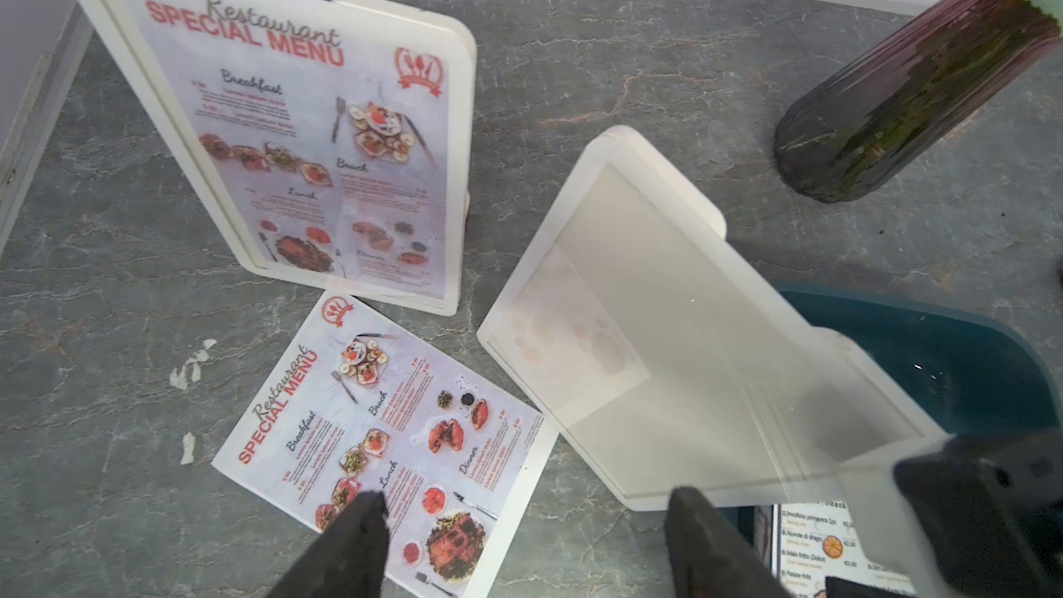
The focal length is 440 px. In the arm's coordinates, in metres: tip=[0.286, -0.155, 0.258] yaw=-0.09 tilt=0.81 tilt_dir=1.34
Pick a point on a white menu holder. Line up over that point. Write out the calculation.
White menu holder: pixel (319, 132)
Going straight down, the gripper lands at: (472, 454)
Gap right in the image: about -0.086 m
Gap up in the image: about 0.149 m
Image right, in the arm's axes = (cos(yaw), sin(yaw)) = (cos(-0.09), sin(-0.09)) = (0.996, -0.090)
Image up, in the arm's axes = (-sin(yaw), cos(yaw)) = (0.090, 0.996)
Move = gap right * image right + gap up * image up = -0.086 * (0.996, -0.090) + 0.149 * (0.090, 0.996) = (-0.072, 0.156) m
Target = tip + move = (0.286, -0.155) + (-0.072, 0.156) = (0.214, 0.001) m
Length of the move = sqrt((-0.072)^2 + 0.156^2) = 0.172 m
Lined up before moving (within 0.02 m)? 0.172 >= 0.02, so no
